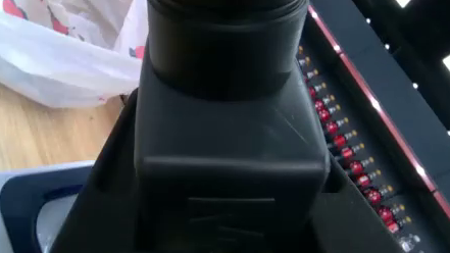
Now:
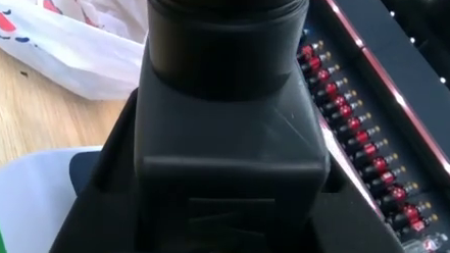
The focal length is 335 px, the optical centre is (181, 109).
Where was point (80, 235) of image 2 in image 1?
on the gripper
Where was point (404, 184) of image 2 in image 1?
[379, 187]
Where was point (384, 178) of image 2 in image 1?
[360, 181]
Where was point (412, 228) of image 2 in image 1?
[387, 230]
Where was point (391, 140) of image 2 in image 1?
[367, 144]
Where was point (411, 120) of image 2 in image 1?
[386, 124]
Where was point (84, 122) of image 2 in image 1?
[45, 133]
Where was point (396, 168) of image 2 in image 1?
[372, 172]
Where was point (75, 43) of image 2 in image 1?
[31, 47]
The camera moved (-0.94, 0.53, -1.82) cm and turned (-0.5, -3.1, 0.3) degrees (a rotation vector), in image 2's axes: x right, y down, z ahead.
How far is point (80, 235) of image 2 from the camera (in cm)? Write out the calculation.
In image 1: it moves with the camera, so can't triangulate
Depth by eye ≈ 7.1 cm
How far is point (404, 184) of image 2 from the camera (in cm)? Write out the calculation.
In image 1: (379, 187)
Lens distortion: small
Without the rotation = (379, 187) rotated by (0.5, 3.1, -0.3) degrees = (404, 185)
Disparity in y = 185 − 184 = 1 px, too small to triangulate
Depth by eye ≈ 193.3 cm
